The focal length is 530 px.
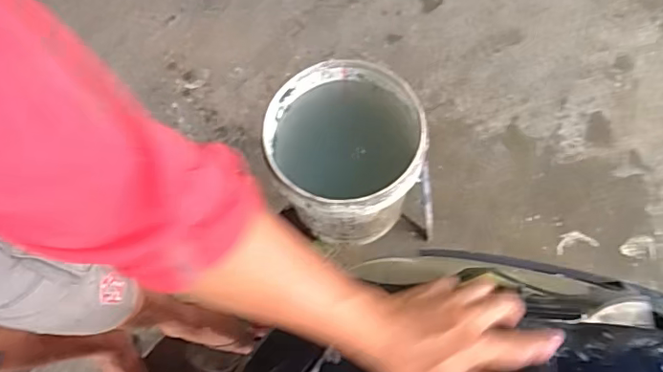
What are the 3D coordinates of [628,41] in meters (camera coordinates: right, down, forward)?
(1.205, -0.587, 2.169)

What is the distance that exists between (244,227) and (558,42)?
6.967 feet

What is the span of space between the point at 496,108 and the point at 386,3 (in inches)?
25.93

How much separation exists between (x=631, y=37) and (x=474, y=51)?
0.658 meters

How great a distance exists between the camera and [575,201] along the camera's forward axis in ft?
6.053

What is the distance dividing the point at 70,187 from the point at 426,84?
188.6 cm

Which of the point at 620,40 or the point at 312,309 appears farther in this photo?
the point at 620,40

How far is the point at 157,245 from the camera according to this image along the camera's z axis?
0.334 m

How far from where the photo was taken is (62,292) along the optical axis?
2.038 ft

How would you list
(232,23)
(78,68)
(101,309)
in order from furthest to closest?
1. (232,23)
2. (101,309)
3. (78,68)

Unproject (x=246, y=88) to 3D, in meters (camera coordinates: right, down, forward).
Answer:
(-0.323, -0.370, 2.030)

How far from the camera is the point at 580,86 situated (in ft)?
6.763

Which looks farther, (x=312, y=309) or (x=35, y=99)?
(x=312, y=309)

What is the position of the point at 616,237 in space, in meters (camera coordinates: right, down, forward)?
(0.954, 0.173, 1.785)

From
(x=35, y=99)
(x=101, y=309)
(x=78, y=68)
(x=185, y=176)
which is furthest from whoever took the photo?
(x=101, y=309)

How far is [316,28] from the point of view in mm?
2199

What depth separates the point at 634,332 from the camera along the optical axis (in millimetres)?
532

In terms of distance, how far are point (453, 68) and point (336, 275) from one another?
5.965 feet

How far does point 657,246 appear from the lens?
1.783 meters

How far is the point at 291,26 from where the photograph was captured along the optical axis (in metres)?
2.221

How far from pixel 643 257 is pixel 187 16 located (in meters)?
1.984

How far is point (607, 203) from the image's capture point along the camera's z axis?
1.845 m
